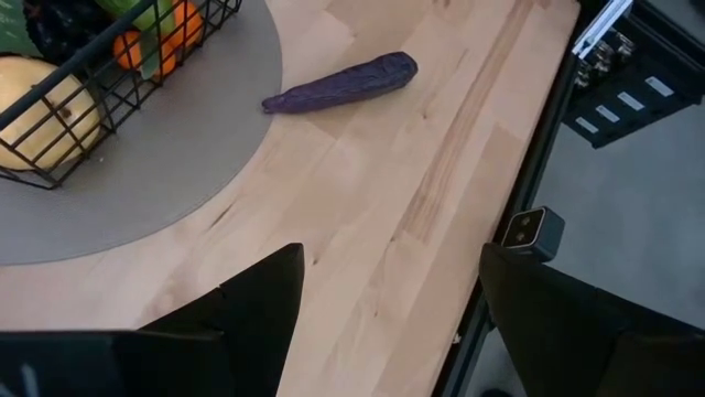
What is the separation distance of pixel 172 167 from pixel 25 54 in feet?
0.36

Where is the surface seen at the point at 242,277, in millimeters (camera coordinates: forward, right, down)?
(81, -26, 17)

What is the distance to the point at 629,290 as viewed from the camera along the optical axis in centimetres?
151.6

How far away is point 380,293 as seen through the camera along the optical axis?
31.7 cm

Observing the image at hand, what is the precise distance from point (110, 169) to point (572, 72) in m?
0.57

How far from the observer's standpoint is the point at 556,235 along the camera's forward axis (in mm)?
321

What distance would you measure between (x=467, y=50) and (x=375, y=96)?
0.580 feet

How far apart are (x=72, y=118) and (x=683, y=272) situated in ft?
7.55

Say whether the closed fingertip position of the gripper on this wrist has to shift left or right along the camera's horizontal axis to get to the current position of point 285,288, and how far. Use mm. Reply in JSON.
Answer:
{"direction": "left", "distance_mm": 27}

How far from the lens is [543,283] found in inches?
2.97

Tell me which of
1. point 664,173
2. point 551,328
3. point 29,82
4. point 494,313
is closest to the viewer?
point 551,328

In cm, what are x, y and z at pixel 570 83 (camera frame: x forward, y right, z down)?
(48.6, 29.5, -16.3)

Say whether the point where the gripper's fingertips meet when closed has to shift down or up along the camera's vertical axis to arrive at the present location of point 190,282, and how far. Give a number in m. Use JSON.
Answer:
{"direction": "down", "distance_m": 0.042}

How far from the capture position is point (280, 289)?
83 mm

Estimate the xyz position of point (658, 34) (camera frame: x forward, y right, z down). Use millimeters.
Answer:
(563, 483, -267)

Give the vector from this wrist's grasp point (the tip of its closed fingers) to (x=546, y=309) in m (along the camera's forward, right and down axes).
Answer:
(-0.036, 0.029, 0.003)

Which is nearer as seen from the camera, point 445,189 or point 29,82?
point 29,82

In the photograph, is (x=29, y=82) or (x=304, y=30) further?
(x=304, y=30)

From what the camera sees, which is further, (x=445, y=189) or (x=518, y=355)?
(x=445, y=189)

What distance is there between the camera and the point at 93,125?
0.835 ft

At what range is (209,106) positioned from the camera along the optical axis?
0.32 m

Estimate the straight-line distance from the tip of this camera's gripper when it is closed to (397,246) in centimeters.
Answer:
23.1

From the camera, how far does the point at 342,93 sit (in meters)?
0.34

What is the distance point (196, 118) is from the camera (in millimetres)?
309

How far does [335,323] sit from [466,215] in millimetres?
178

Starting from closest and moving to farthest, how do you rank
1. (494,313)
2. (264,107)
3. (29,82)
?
(494,313) → (29,82) → (264,107)

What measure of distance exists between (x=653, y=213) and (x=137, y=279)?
2.22 meters
